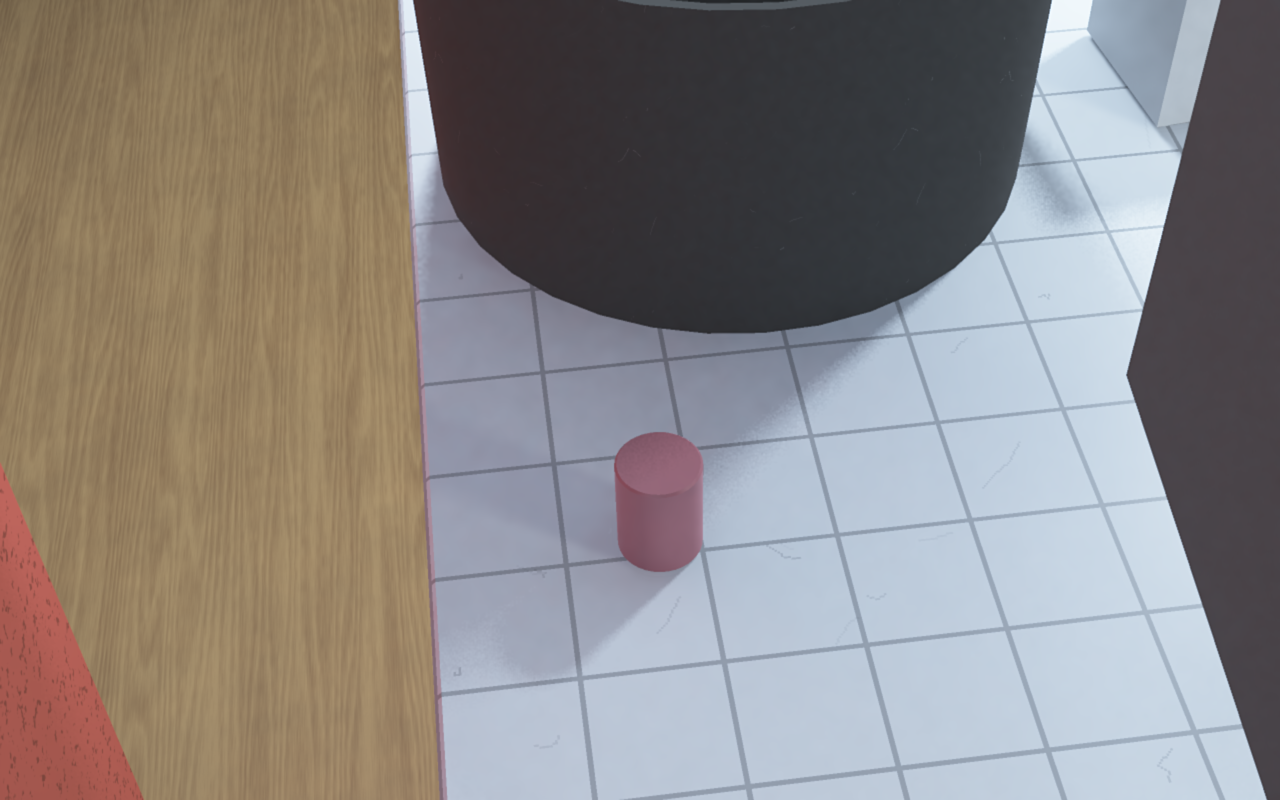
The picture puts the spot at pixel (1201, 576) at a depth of 35 cm.
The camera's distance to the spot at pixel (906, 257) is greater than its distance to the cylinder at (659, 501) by 8 cm.
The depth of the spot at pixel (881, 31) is 45 cm.
